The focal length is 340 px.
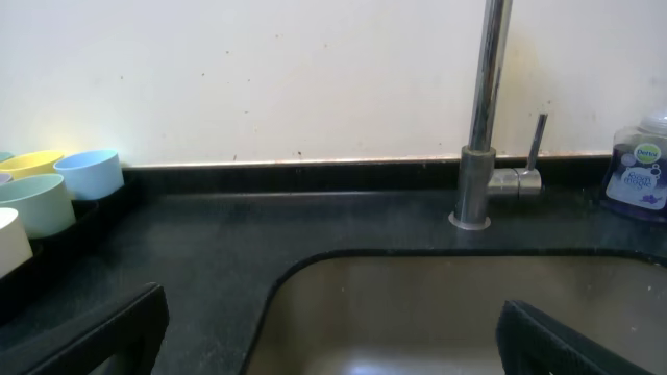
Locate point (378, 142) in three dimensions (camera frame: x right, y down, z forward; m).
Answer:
(0.069, -0.071, 0.501)

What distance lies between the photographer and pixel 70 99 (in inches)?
20.14

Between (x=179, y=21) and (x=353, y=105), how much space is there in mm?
260

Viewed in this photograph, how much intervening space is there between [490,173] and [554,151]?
0.172m

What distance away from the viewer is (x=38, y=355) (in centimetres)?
6.1

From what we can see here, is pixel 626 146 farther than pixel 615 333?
Yes

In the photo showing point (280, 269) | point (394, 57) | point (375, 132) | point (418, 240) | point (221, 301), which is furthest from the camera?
point (375, 132)

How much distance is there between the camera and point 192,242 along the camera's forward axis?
441mm

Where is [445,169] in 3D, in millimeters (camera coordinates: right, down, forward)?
(164, -31, 491)

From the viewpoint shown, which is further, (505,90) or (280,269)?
(505,90)

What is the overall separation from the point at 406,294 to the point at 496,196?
157 mm

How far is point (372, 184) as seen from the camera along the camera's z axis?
513 millimetres

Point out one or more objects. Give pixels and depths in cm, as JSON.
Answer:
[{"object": "soap bottle", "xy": [637, 166], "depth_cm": 39.9}, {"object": "faucet", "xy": [485, 104], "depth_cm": 36.0}]

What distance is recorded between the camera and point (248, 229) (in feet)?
1.497

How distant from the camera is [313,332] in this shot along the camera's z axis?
406 millimetres

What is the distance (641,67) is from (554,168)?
15.4 cm

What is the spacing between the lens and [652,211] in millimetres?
404

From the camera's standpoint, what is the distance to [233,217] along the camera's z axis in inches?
19.29
